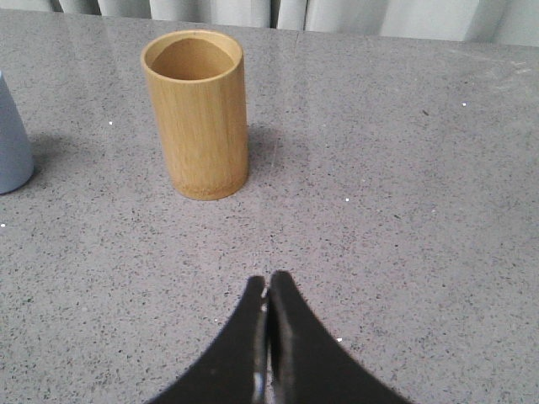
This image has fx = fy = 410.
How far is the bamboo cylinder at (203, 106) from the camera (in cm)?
35.7
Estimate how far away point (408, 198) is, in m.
0.40
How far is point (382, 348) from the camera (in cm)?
29.8
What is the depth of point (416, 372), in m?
0.29
